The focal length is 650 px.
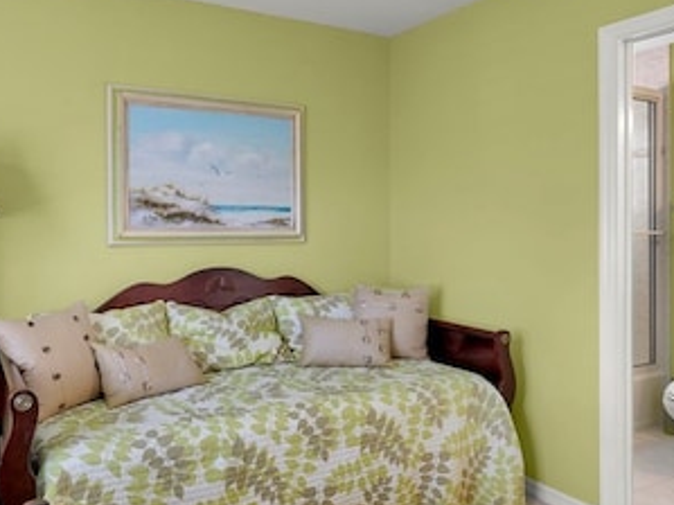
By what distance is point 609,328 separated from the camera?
2889 millimetres

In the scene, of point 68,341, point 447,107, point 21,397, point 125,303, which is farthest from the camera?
point 447,107

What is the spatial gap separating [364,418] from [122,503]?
99 centimetres

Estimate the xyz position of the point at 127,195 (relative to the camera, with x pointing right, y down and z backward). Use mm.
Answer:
(-1052, -287, -3154)

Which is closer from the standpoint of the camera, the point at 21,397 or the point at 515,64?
the point at 21,397

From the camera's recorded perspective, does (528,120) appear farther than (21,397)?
Yes

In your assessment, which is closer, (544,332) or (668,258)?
(544,332)

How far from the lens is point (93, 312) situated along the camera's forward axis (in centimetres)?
303

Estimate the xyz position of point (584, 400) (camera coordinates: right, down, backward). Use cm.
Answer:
(111, 66, -302)

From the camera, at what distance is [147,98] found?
3174 millimetres

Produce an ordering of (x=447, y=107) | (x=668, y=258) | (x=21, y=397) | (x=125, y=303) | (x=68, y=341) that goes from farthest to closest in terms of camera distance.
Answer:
1. (x=668, y=258)
2. (x=447, y=107)
3. (x=125, y=303)
4. (x=68, y=341)
5. (x=21, y=397)

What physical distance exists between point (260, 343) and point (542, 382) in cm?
138

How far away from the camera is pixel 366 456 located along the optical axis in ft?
8.70

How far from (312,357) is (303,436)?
27.2 inches

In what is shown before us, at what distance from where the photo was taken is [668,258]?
4.35 m

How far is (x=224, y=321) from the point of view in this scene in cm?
318

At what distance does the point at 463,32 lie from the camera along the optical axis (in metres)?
3.53

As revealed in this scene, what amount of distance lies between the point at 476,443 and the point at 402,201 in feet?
5.13

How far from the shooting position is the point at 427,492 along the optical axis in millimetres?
2837

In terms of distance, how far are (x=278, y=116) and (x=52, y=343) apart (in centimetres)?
176

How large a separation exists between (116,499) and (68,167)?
1.60 meters

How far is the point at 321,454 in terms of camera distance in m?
2.54

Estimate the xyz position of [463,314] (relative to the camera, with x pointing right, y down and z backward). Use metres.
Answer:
(0.68, 0.34, -3.59)
